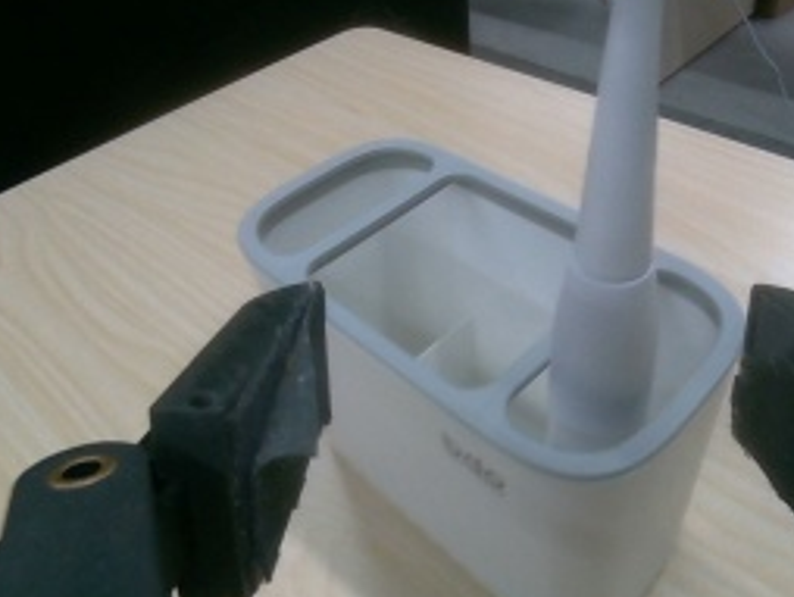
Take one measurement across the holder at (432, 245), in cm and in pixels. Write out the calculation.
Actual span ≈ 12.1 cm
Opposite edges: (400, 507), (542, 201)
Apparent span = √((542 - 400)² + (507 - 201)²) = 337 px
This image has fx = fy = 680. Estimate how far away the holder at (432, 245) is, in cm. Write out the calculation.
Distance = focal length × actual span / apparent span = 680 × 12.1 / 337 = 24.4 cm
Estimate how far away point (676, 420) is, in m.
0.151
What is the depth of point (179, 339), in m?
0.342
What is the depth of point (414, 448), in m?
0.199
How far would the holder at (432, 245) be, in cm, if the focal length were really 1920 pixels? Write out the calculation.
Distance = focal length × actual span / apparent span = 1920 × 12.1 / 337 = 68.9 cm
